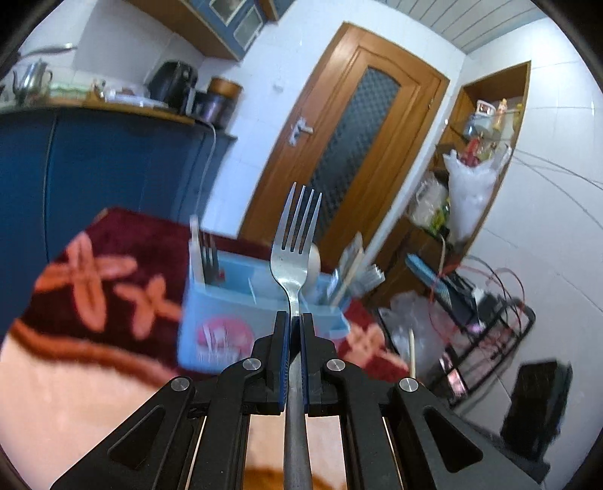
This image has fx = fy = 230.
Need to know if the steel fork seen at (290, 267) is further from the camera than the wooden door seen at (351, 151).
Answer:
No.
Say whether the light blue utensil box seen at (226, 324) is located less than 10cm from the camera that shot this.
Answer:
No.
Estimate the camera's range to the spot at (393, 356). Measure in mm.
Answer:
Approximately 369mm.
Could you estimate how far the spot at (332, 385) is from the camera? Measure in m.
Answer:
Approximately 0.073m.
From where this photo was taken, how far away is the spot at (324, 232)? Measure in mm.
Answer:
Approximately 1539mm.
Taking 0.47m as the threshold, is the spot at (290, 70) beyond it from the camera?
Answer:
Yes.
